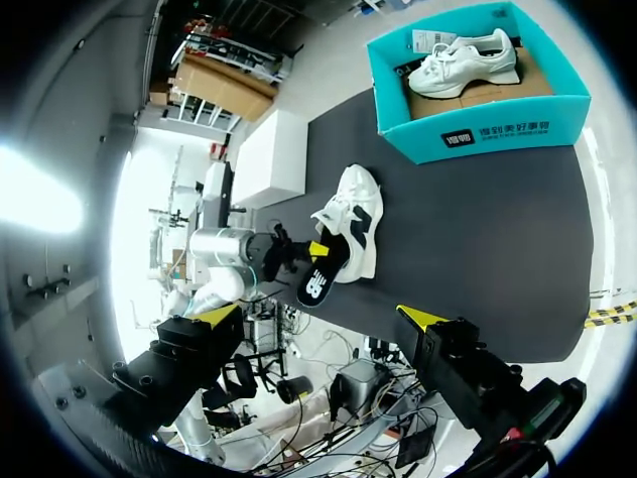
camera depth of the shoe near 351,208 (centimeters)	46.7
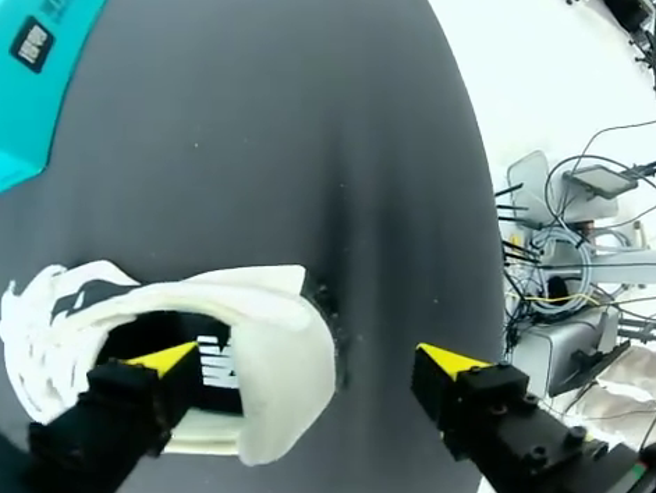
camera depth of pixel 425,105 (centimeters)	20.5
